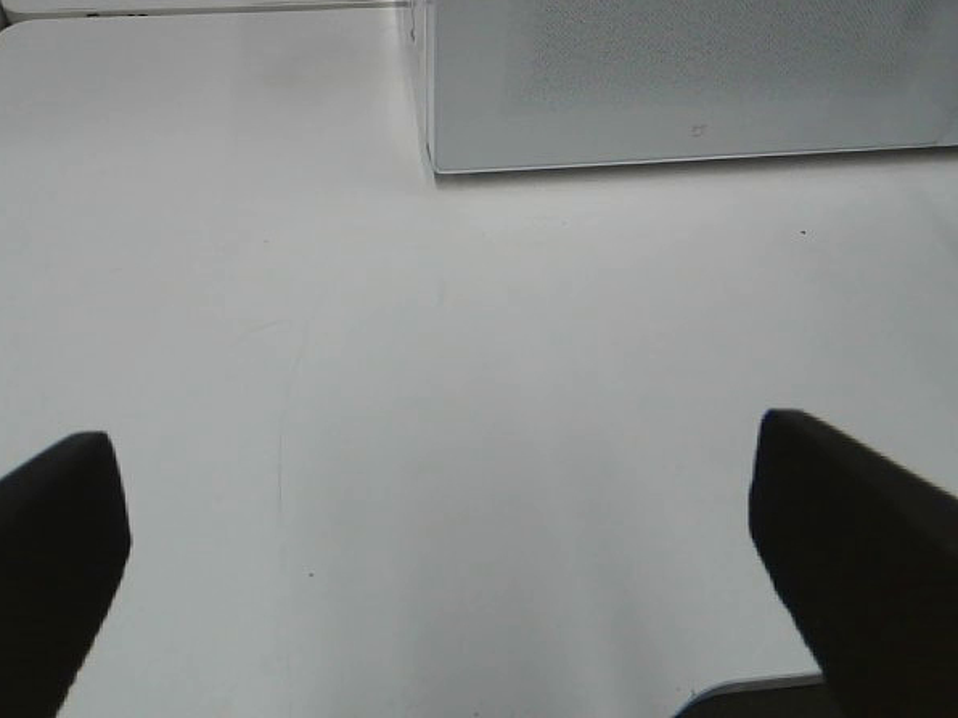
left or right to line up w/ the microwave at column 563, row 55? Right.
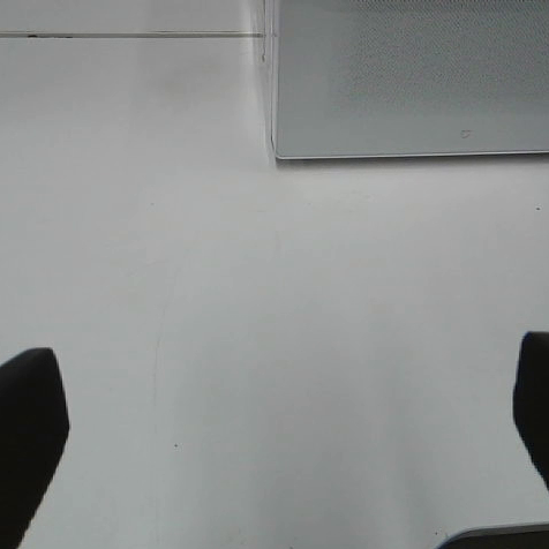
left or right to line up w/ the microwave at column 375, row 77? Right.
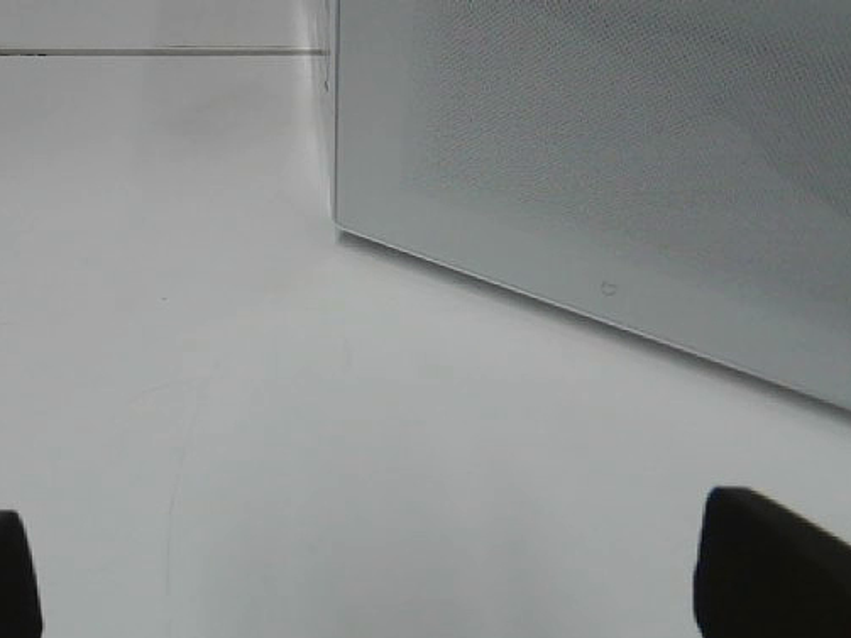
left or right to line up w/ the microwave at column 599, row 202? Right.
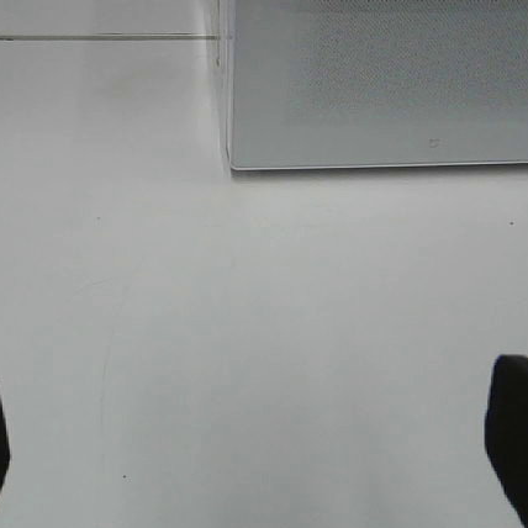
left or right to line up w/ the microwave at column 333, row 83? Right.
